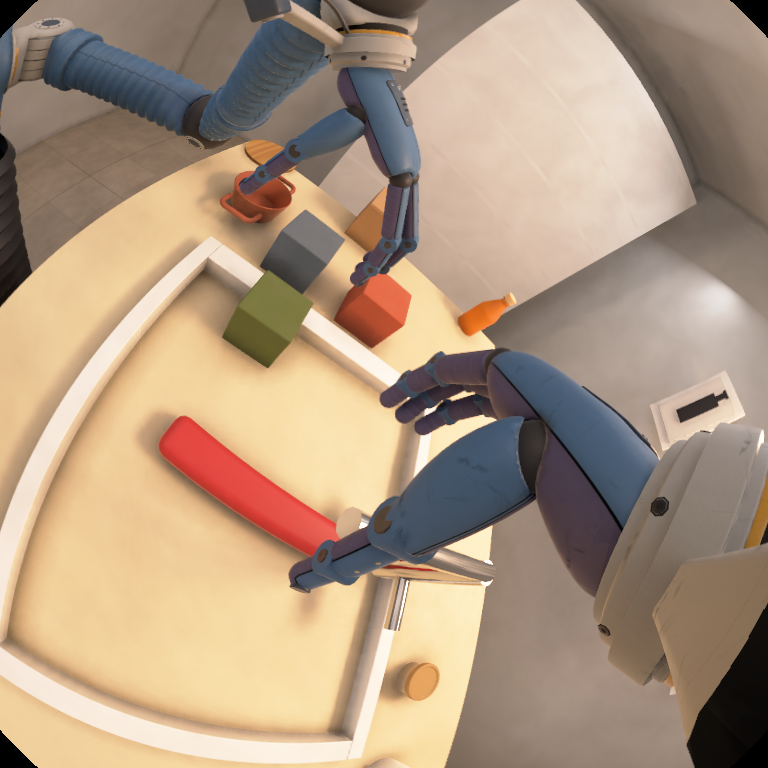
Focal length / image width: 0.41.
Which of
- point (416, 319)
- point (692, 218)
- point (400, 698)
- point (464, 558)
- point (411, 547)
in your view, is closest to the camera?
point (411, 547)

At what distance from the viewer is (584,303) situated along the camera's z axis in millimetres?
1833

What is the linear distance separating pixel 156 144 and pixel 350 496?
2531 mm

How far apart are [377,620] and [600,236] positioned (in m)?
2.091

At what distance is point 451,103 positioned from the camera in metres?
1.091

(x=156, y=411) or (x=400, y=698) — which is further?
(x=400, y=698)

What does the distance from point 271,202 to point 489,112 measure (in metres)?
1.369

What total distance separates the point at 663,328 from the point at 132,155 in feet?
11.149

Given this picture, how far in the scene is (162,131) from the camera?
1338mm

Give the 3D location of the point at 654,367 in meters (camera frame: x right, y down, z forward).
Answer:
(1.424, -0.087, 1.205)

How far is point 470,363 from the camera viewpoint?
5.74 inches

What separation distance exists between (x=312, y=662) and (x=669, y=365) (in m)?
1.837

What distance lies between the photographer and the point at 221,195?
0.458m

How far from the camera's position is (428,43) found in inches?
45.39

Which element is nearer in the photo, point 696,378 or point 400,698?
point 400,698

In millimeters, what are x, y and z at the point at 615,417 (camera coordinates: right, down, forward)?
(64, 9, 69)

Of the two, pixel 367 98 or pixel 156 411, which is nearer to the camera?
pixel 367 98

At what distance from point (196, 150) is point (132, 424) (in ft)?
7.824

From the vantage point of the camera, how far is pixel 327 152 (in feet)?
0.601

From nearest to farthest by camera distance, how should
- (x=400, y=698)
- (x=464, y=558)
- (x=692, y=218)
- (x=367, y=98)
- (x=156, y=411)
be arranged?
(x=367, y=98)
(x=464, y=558)
(x=156, y=411)
(x=400, y=698)
(x=692, y=218)

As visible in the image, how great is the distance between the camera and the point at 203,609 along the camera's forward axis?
0.780 ft

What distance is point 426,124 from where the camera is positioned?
1.212 metres

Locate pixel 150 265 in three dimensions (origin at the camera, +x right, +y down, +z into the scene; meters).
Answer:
(-0.332, -0.169, 0.334)
